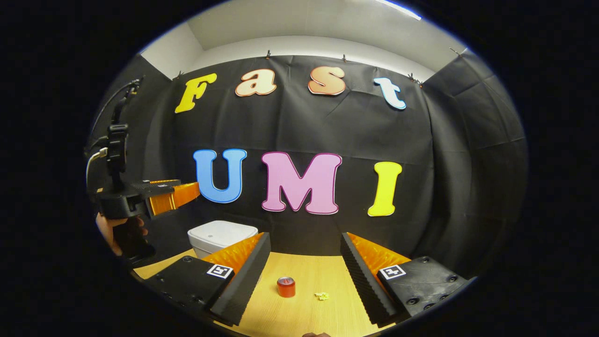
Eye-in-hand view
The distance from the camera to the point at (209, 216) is 68.6 cm.
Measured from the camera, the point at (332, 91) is 65.8 cm away.
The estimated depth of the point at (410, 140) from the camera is 62.2 cm.
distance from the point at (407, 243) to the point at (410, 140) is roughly 68.9 cm
